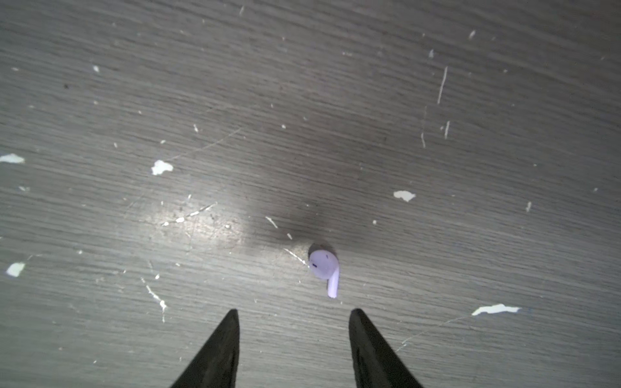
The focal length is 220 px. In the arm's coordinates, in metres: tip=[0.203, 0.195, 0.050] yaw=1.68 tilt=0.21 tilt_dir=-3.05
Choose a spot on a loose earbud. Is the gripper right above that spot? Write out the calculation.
Loose earbud: at (323, 268)
Spot straight below the gripper: (294, 265)
Offset right in the picture ≈ 0.017 m
Offset up in the picture ≈ 0.003 m
Picture right, in the arm's axes = (cos(yaw), sin(yaw)) = (cos(1.68), sin(1.68)) = (-0.109, 0.994)
Picture up, in the arm's axes = (-sin(yaw), cos(yaw)) = (-0.994, -0.109)
Move = offset right × picture right + offset up × picture up = 0.017 × (-0.109, 0.994) + 0.003 × (-0.994, -0.109) = (-0.005, 0.017) m
New position = tip + move = (0.203, 0.195) + (-0.005, 0.017) = (0.198, 0.212) m
Distance to move = √((-0.005)² + 0.017²) = 0.018 m
Lined up (within 0.02 m)? 0.018 < 0.02, so yes
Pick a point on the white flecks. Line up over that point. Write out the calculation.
White flecks: at (161, 167)
Spot straight below the gripper: (294, 265)
Offset right in the picture ≈ -0.070 m
Offset up in the picture ≈ 0.057 m
Picture right, in the arm's axes = (cos(yaw), sin(yaw)) = (cos(1.68), sin(1.68)) = (-0.109, 0.994)
Picture up, in the arm's axes = (-sin(yaw), cos(yaw)) = (-0.994, -0.109)
Move = offset right × picture right + offset up × picture up = -0.070 × (-0.109, 0.994) + 0.057 × (-0.994, -0.109) = (-0.049, -0.076) m
New position = tip + move = (0.203, 0.195) + (-0.049, -0.076) = (0.154, 0.119) m
Distance to move = √((-0.049)² + (-0.076)²) = 0.090 m
Lined up before moving (within 0.02 m)? 0.090 ≥ 0.02, so no
